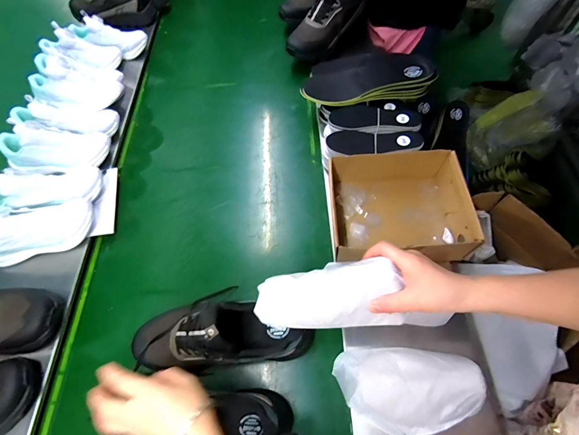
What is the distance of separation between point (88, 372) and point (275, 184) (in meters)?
0.552

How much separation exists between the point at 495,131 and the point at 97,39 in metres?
1.574

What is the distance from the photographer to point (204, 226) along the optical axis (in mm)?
720

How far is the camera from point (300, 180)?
0.773 m

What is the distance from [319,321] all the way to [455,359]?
248 mm

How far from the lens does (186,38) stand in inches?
42.73

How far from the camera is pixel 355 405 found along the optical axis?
0.492 m

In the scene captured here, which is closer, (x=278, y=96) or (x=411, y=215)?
(x=411, y=215)

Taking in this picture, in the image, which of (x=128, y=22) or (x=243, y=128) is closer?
(x=243, y=128)

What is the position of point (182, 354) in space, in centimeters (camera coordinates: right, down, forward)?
(-18.1, 23.3, 50.8)

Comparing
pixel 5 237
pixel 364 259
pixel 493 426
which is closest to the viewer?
pixel 364 259

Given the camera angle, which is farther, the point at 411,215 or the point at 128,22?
the point at 128,22

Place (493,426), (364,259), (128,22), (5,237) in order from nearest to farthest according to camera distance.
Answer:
1. (364,259)
2. (493,426)
3. (5,237)
4. (128,22)

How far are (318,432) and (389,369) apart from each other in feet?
0.599

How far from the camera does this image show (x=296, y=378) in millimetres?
564

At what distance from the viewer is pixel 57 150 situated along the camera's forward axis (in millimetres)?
733

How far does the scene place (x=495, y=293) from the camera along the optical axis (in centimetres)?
33.5

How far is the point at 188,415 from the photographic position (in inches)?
12.75

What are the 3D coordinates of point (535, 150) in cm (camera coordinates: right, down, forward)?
(102.2, -28.0, 124.1)

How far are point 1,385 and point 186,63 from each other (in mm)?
958

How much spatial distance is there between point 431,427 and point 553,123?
1412mm

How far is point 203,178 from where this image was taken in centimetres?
78.1

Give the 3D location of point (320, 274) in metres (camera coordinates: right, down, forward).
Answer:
(0.043, 0.079, 0.409)
